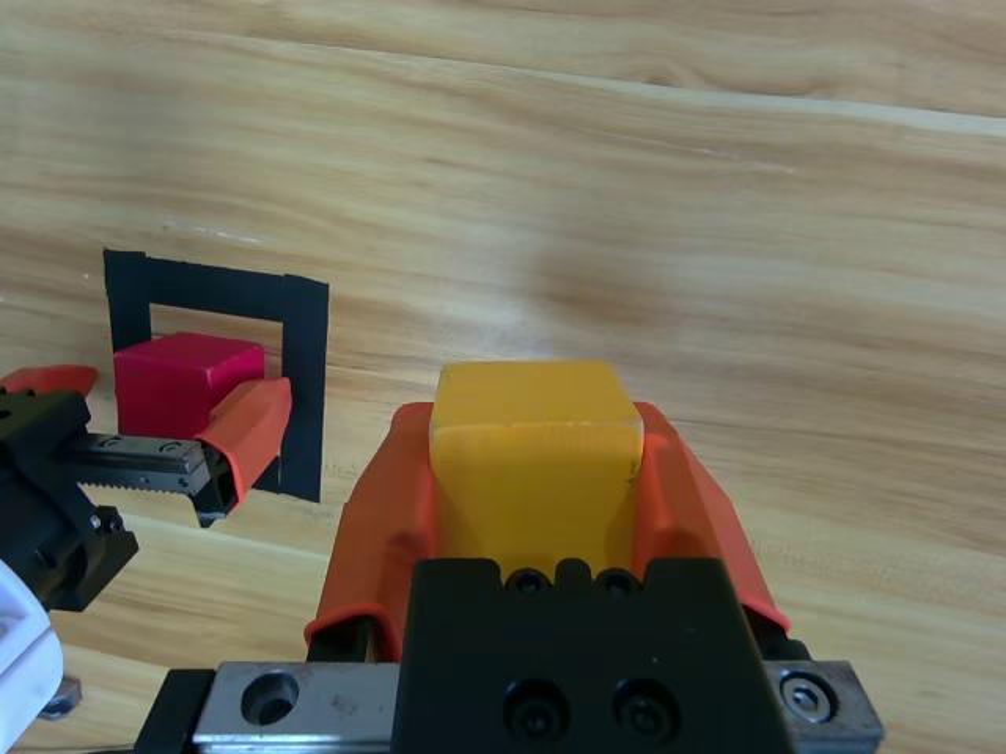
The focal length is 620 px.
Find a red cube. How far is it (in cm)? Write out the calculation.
Pixel: (173, 377)
Endpoints: (115, 386), (236, 386)
Apparent size = 236 - 115 = 121 px
Real size ≈ 4.4 cm
Distance from the camera = focal length × real size / apparent size = 620 × 4.4 / 121 = 22.5 cm
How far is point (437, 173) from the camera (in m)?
0.232
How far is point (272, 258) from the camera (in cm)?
25.2
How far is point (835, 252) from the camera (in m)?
0.220
